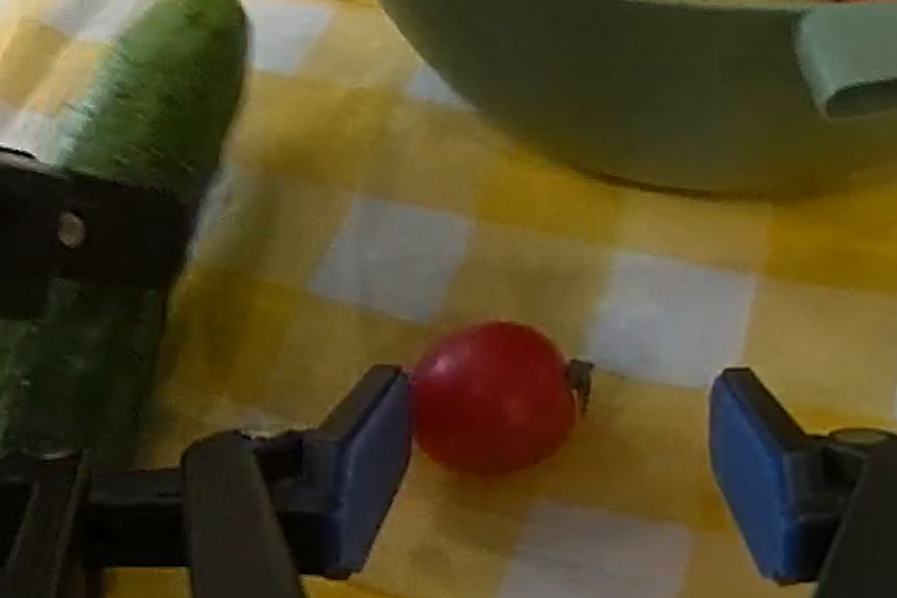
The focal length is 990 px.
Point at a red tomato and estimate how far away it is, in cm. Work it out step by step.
Pixel: (493, 394)
Opposite edges: (498, 323), (498, 475)
Size in the image = 475 - 323 = 152 px
Actual size ≈ 2.8 cm
Distance from the camera = focal length · actual size / size in the image = 990 · 2.8 / 152 = 18.2 cm
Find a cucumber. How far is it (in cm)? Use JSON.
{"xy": [70, 375], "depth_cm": 15.3}
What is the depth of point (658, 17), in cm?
14.5
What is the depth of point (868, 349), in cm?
19.2
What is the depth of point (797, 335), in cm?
19.5
